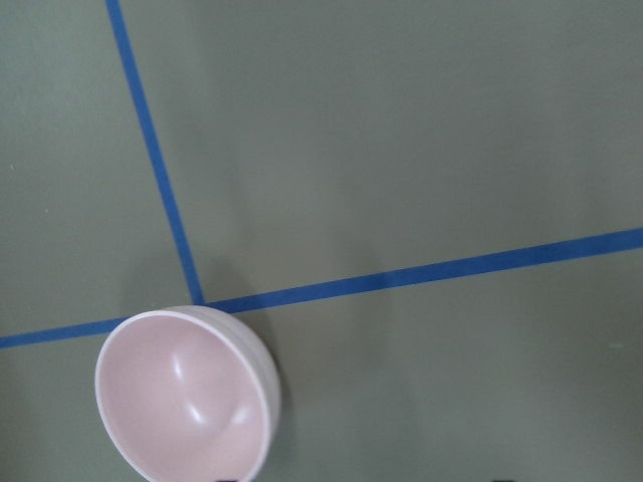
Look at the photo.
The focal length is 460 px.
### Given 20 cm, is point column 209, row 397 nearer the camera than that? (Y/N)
N

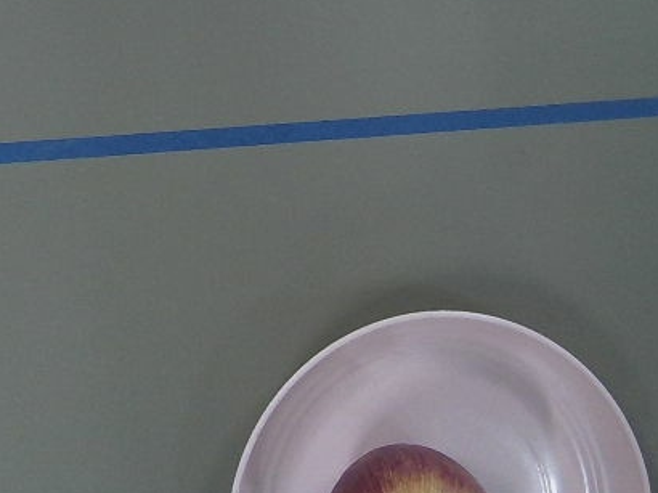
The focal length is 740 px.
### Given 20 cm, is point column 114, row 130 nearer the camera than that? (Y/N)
N

